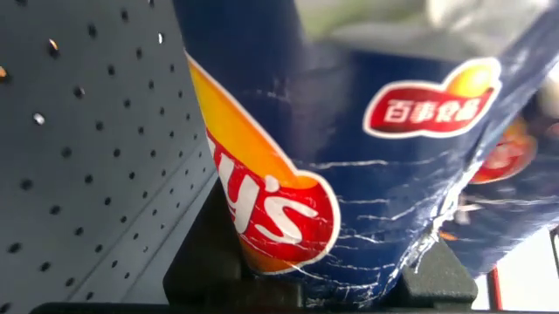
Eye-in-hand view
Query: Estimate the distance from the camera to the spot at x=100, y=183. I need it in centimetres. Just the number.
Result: 17.6
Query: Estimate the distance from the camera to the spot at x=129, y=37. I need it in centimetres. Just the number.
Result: 16.7
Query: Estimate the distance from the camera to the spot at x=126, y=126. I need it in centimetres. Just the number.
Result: 18.2
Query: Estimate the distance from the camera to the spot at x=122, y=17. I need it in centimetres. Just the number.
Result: 16.0
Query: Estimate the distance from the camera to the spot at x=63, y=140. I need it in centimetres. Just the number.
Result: 14.7
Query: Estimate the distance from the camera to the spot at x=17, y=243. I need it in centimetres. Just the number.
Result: 13.9
